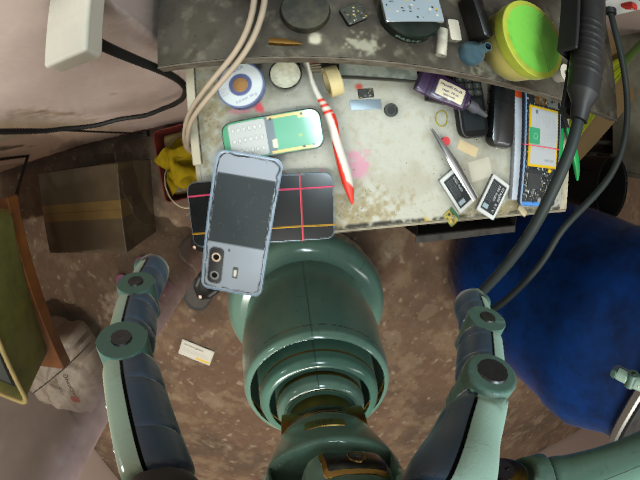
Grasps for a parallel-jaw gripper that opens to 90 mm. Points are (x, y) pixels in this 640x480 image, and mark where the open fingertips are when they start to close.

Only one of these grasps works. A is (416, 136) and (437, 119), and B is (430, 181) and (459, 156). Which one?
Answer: B

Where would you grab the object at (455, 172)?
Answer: [[431, 194], [466, 157]]

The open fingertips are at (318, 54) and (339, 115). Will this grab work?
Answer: Yes

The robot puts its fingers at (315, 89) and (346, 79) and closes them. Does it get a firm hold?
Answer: Yes

